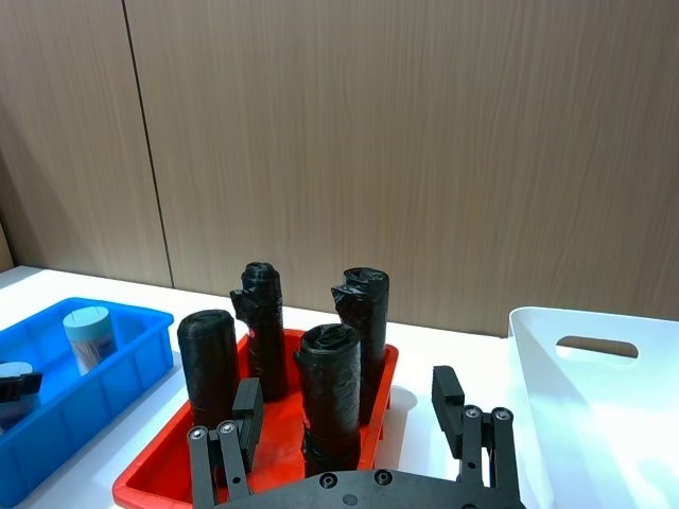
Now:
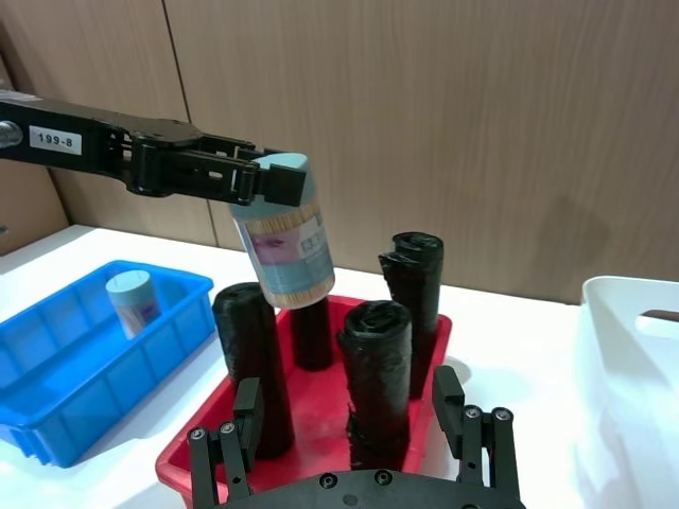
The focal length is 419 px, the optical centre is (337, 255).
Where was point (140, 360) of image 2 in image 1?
[97, 393]
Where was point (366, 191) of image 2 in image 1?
[320, 234]
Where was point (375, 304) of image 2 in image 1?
[327, 327]
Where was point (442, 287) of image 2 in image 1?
[387, 322]
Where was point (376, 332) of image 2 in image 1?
[329, 349]
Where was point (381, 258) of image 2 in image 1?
[333, 290]
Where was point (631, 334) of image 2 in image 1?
[553, 360]
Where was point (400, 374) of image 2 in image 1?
[351, 390]
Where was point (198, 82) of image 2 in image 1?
[164, 131]
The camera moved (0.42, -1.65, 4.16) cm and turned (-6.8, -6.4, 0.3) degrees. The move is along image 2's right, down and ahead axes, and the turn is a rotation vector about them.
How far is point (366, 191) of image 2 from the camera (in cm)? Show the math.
In image 1: (320, 234)
Lens distortion: small
With the camera's turn undone = (320, 234) rotated by (6.8, 6.4, -0.3) degrees = (367, 183)
Parallax in y = 183 - 191 = -8 px, too small to triangulate
Depth ≈ 59.1 cm
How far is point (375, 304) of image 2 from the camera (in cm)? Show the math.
In image 1: (327, 327)
Lens distortion: small
With the camera's turn undone = (327, 327) rotated by (6.8, 6.4, -0.3) degrees = (374, 277)
Parallax in y = 277 - 304 = -27 px
Pixels from centre = 277 - 255 = 22 px
Depth = (focal length · move down - pixels from centre · move ahead) / parallax = (419 · (-1.65) - 22 · 4.16) / (-27) = (-691.35 - 91.52) / (-27) = -782.87 / (-27) = 29.0 cm
